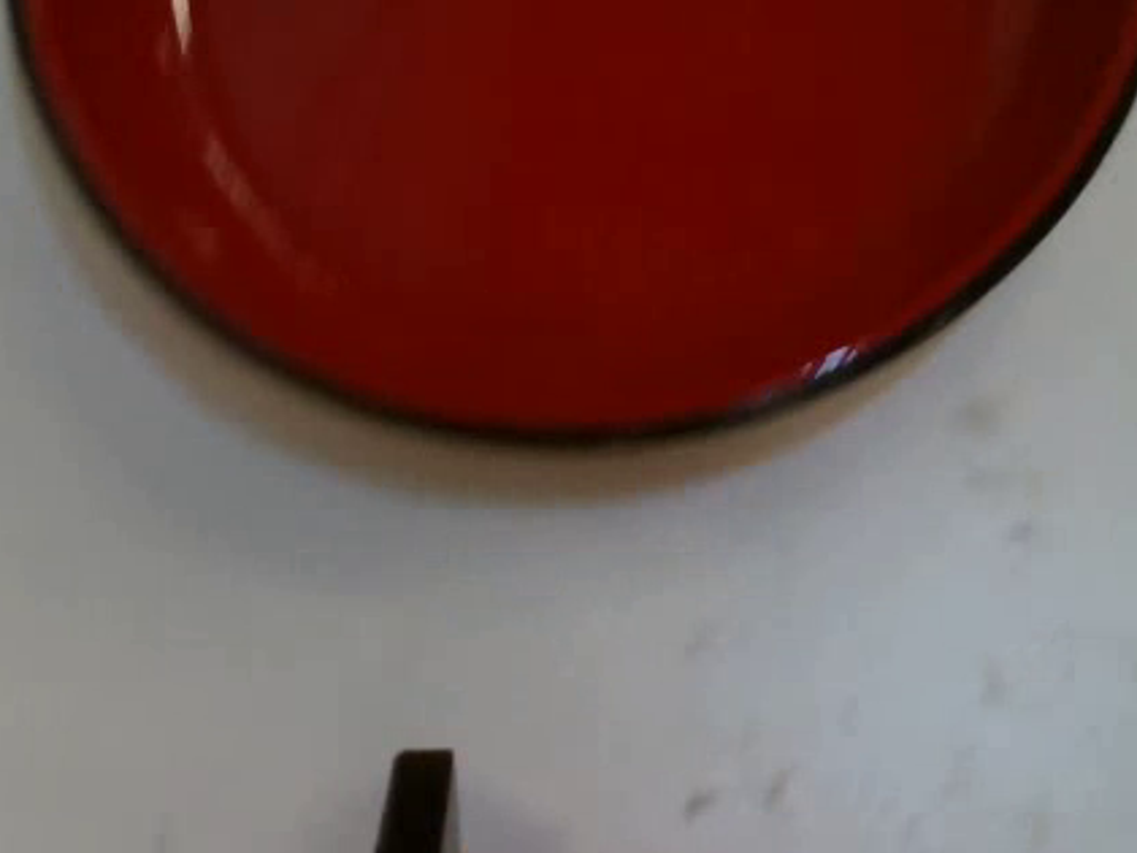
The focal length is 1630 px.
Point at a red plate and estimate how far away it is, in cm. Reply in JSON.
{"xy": [507, 144], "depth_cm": 36.6}
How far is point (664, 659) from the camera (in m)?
0.342
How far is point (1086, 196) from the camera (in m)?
0.358
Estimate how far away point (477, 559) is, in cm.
34.9
